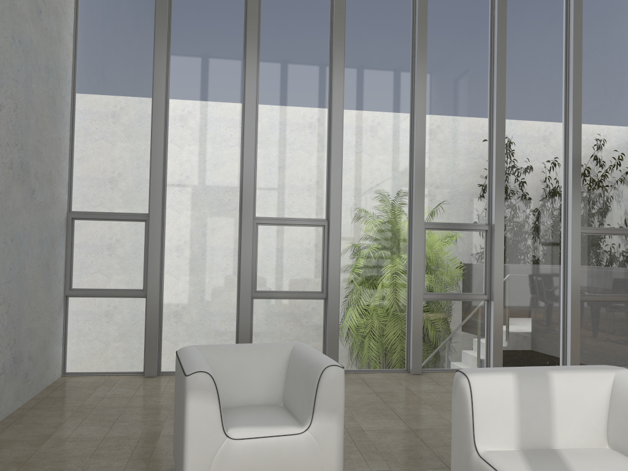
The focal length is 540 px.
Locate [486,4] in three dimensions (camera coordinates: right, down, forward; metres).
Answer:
(1.94, -2.60, 6.12)

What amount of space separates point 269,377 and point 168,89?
3557 millimetres

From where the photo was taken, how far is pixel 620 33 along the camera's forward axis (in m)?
6.35

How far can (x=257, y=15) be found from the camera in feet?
18.5

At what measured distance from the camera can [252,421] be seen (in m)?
2.85

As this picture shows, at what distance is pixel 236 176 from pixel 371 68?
6.20 ft

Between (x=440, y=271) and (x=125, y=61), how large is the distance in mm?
3984

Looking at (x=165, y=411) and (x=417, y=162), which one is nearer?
(x=165, y=411)

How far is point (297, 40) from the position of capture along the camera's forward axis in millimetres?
5799

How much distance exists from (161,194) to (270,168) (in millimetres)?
1137

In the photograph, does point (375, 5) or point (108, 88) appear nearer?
point (108, 88)

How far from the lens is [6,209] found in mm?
3958

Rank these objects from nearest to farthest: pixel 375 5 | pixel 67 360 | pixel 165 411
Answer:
pixel 165 411 → pixel 67 360 → pixel 375 5

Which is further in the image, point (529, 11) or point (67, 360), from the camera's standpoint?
point (529, 11)

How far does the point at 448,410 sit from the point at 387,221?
7.09 ft

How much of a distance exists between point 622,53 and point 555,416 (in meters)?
5.36

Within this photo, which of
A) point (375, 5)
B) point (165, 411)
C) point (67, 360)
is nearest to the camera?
point (165, 411)

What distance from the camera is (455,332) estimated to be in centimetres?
597

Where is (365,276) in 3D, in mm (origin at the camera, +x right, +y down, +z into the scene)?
(550, 445, 5844)

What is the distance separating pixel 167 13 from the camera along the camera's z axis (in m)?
5.50

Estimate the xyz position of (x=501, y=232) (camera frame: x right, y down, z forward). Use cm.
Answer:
(206, -4, 596)

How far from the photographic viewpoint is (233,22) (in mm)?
5706

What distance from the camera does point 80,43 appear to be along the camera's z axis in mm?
5480
